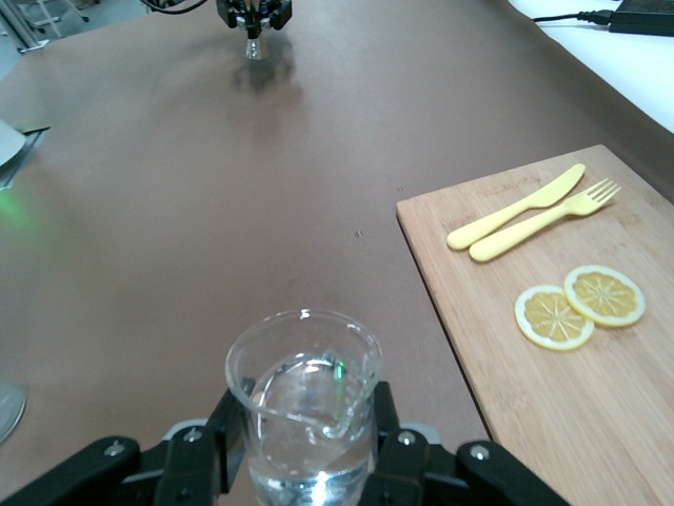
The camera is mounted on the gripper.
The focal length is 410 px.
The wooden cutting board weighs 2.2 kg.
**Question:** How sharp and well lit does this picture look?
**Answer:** It is fairly sharp and evenly lit, with some soft glare on the tabletop.

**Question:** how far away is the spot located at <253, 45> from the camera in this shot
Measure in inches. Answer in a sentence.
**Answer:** Along the camera's viewing axis, the spot located at <253, 45> is 30.0 in out.

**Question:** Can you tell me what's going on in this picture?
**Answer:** A black gripper is at a glass of clear liquid over a brownish table, beside a wooden board holding a knife, a fork and two lemon slices.

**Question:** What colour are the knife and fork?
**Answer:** Pale yellow

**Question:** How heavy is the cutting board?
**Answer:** 2.2 kg

